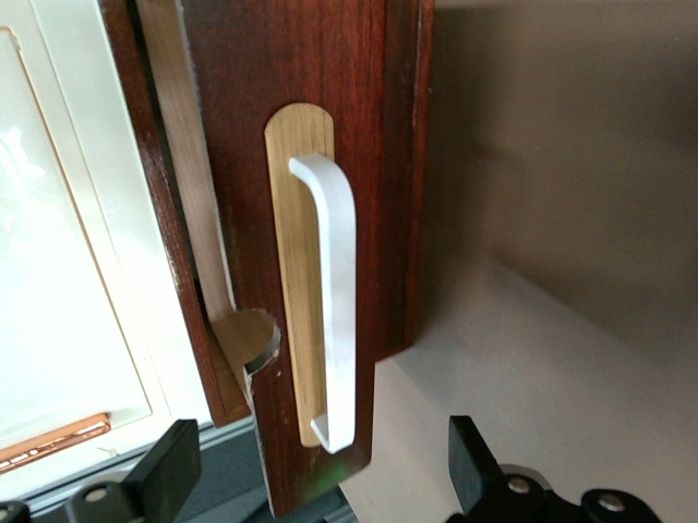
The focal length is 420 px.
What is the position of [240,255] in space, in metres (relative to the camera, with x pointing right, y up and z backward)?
(-0.049, 0.005, -0.186)

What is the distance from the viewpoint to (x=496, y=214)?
294 mm

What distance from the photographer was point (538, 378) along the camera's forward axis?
301 mm

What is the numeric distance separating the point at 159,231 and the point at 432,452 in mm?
381

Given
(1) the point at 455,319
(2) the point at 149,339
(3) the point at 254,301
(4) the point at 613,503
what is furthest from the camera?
(1) the point at 455,319

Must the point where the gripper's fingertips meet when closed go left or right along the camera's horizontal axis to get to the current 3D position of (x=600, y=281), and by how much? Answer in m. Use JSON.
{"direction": "right", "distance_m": 0.152}

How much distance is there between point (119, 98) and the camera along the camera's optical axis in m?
0.23

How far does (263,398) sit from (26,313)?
159 millimetres

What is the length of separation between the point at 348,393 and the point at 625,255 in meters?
0.16

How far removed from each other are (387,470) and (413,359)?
25.8 cm

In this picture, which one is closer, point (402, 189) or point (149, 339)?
point (149, 339)

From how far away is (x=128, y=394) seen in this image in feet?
1.04

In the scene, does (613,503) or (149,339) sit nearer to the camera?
(613,503)

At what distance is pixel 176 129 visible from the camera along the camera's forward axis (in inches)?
9.93

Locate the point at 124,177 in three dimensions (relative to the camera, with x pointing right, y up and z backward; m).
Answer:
(-0.135, 0.054, -0.250)

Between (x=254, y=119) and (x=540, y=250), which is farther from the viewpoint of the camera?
(x=540, y=250)

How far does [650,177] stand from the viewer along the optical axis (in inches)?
7.84

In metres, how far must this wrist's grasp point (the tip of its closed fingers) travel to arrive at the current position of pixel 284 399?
0.09

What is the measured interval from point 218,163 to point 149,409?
25.2cm

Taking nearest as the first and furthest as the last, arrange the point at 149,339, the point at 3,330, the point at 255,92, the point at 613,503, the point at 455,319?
the point at 613,503 → the point at 255,92 → the point at 3,330 → the point at 149,339 → the point at 455,319

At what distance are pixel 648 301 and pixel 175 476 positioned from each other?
228 mm

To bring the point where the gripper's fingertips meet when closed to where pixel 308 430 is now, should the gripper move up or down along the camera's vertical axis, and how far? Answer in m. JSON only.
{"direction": "down", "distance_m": 0.050}

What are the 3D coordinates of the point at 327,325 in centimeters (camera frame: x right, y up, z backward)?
(-1.1, -2.6, -19.2)

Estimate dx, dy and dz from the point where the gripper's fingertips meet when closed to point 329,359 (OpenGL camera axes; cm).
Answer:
(0.1, 0.9, -4.0)

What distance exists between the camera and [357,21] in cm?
16.4

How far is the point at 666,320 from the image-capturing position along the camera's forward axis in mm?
210

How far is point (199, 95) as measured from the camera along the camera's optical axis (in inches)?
5.88
